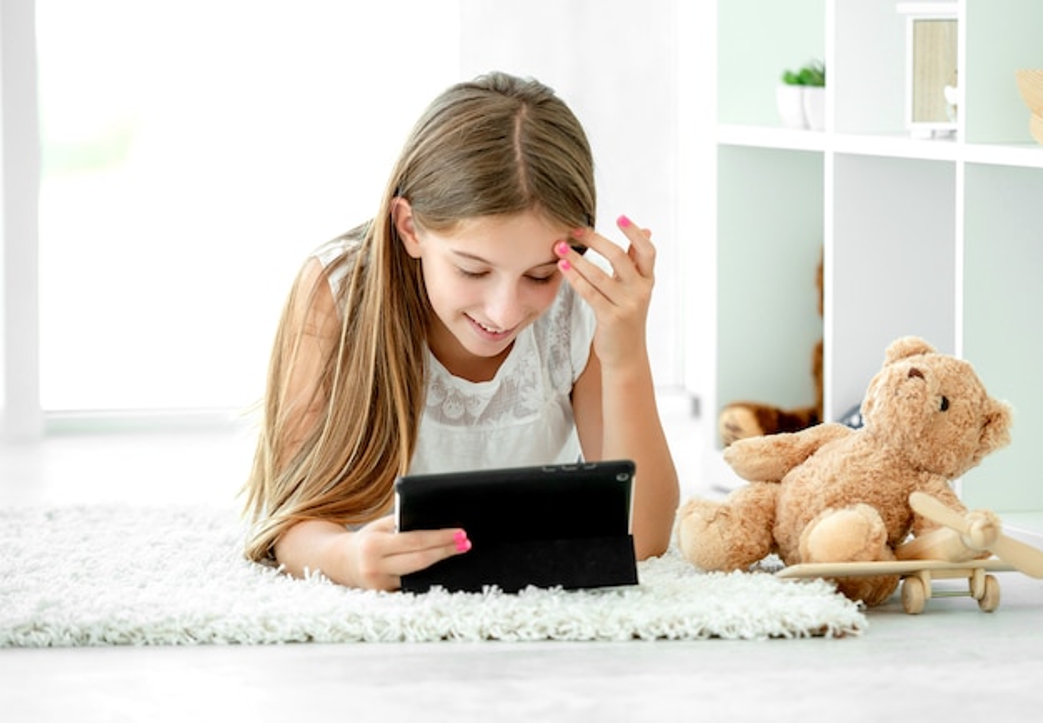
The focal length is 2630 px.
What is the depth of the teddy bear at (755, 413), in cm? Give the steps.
Endpoints: (824, 266), (718, 434)
Actual span ≈ 30.9 cm
Span in pixels = √((824 - 718)² + (434 - 266)²) = 199 px
Distance from the camera = focal length × actual span / span in pixels = 2630 × 30.9 / 199 = 408.4 cm
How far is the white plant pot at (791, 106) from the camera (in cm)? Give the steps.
Endpoints: (787, 84), (792, 128)
Actual span ≈ 6.8 cm
Span in pixels = √((792 - 787)² + (128 - 84)²) = 44 px
Distance from the camera = focal length × actual span / span in pixels = 2630 × 6.8 / 44 = 406.5 cm
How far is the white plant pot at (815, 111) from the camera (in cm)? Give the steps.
Endpoints: (814, 86), (814, 130)
Actual span ≈ 6.6 cm
Span in pixels = 130 - 86 = 44 px
Distance from the camera = focal length × actual span / span in pixels = 2630 × 6.6 / 44 = 394.5 cm
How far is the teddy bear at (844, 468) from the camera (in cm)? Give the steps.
Endpoints: (683, 556), (1009, 408)
Actual span ≈ 38.4 cm
Span in pixels = √((1009 - 683)² + (556 - 408)²) = 358 px
Distance from the camera = focal length × actual span / span in pixels = 2630 × 38.4 / 358 = 282.1 cm
